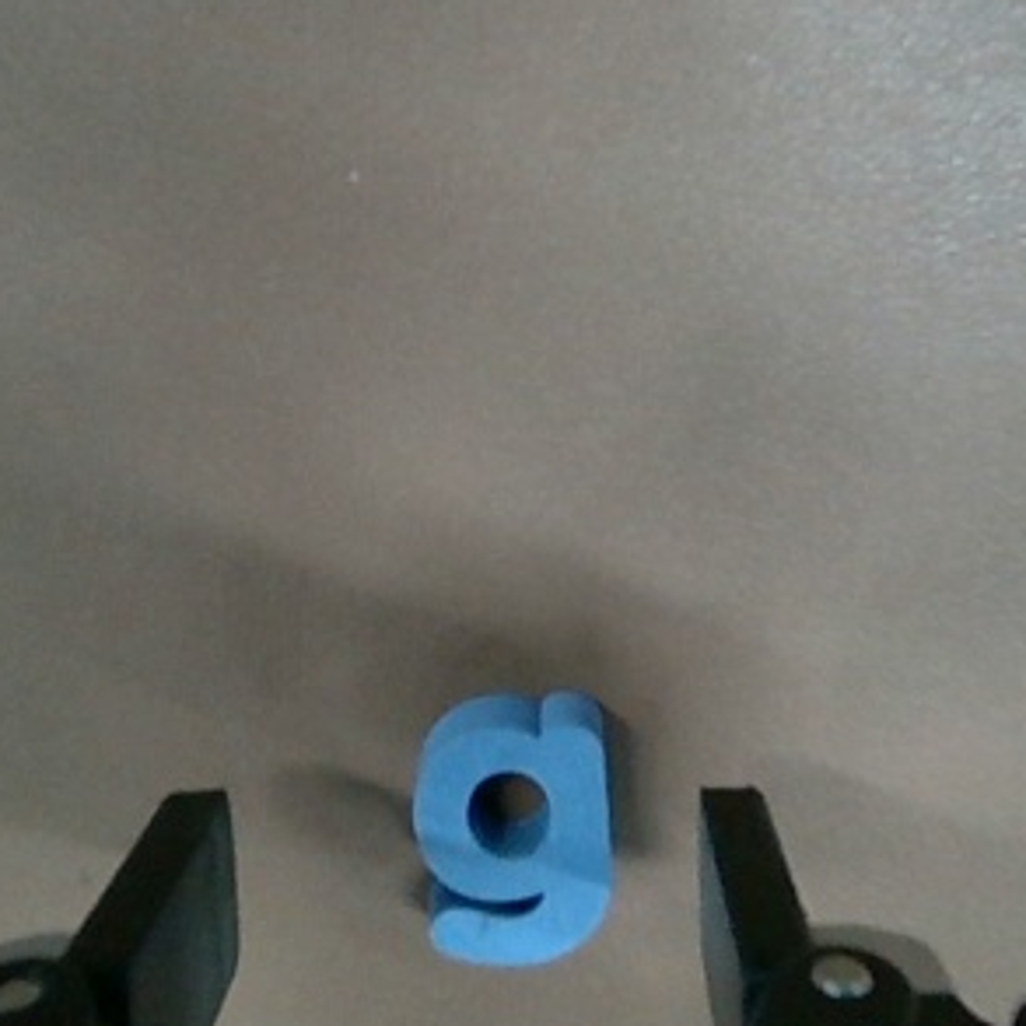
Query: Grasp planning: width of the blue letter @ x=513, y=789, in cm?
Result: around 2.3 cm
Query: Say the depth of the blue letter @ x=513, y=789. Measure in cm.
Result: around 16.7 cm
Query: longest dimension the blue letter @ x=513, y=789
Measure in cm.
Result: around 3.3 cm
